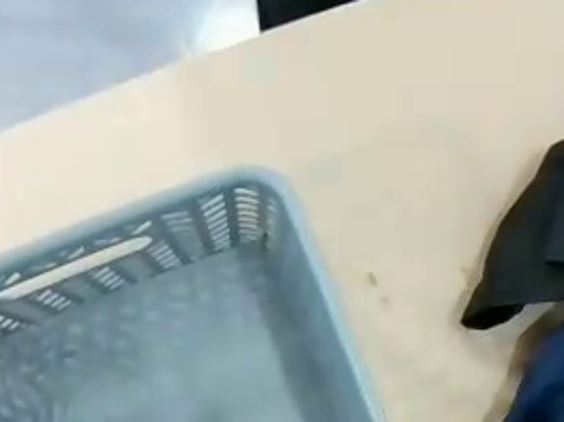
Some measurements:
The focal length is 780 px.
What is the distance between the camera and the point at (x=520, y=91)?
(A) 17.2cm (B) 48.1cm (C) 28.7cm (D) 80.5cm
=> B
Tell me which of the point at (x=125, y=22) and the point at (x=475, y=403) is more distant from the lens.
(A) the point at (x=475, y=403) (B) the point at (x=125, y=22)
=> B
How much distance separates the camera from the point at (x=110, y=118)?
(A) 47.7cm (B) 94.4cm
=> A
Range to the point at (x=359, y=181)?
(A) 100.2cm (B) 10.2cm (C) 46.9cm (D) 21.9cm
=> C
Checking: how far is the point at (x=292, y=309) from my camera right now?
(A) 64.5cm (B) 135.2cm (C) 44.6cm (D) 93.4cm
=> C
How much is the distance from the point at (x=110, y=118) to the point at (x=475, y=403)?
(A) 20.1cm (B) 10.2cm (C) 14.3cm (D) 28.3cm
=> D
